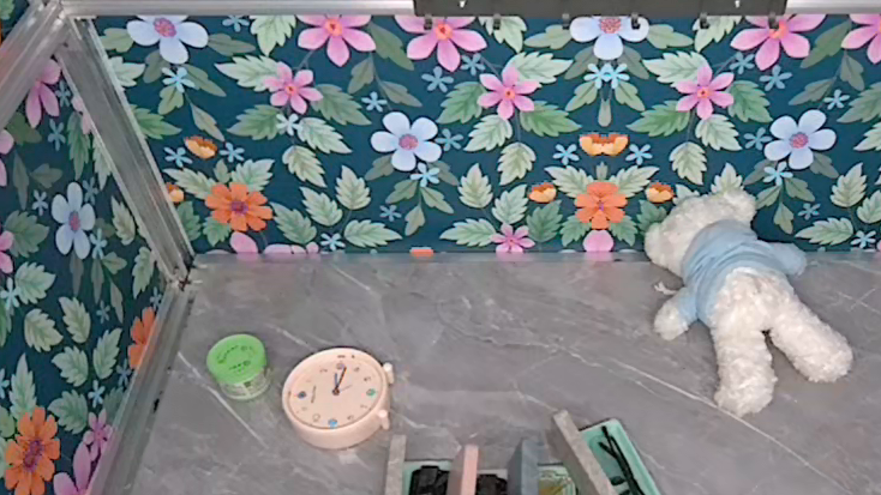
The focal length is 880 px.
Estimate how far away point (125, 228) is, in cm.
114.2
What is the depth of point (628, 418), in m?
1.058
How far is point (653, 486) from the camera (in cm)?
98.3
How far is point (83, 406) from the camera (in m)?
1.053
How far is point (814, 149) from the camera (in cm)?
113.2
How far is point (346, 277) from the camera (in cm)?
120.4
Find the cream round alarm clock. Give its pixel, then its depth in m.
(335, 397), 1.047 m
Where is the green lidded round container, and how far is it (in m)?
(238, 363), 1.051 m
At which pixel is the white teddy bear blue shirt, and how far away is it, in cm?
(725, 271), 108.4 cm
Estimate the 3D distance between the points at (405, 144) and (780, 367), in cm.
55.1
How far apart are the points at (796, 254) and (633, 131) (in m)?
0.268
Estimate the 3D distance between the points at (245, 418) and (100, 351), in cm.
20.9
